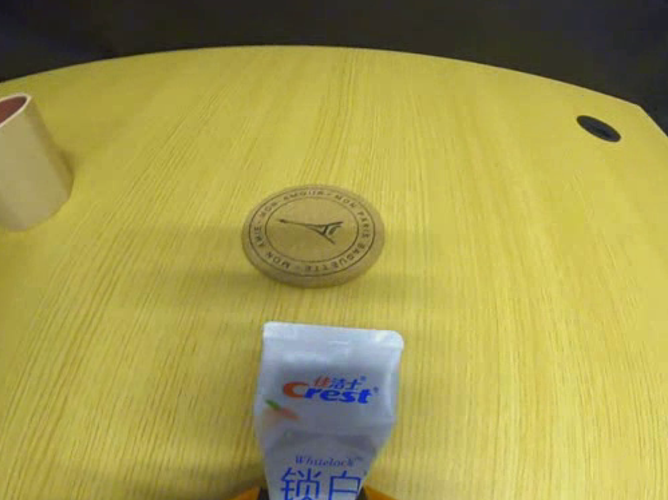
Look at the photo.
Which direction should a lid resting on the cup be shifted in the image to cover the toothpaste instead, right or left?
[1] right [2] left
1
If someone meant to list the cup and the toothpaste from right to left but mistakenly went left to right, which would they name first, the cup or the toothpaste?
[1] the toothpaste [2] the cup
2
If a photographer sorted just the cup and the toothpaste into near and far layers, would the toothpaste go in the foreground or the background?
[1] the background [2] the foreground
2
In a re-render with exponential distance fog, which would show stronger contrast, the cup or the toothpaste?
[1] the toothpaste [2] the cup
1
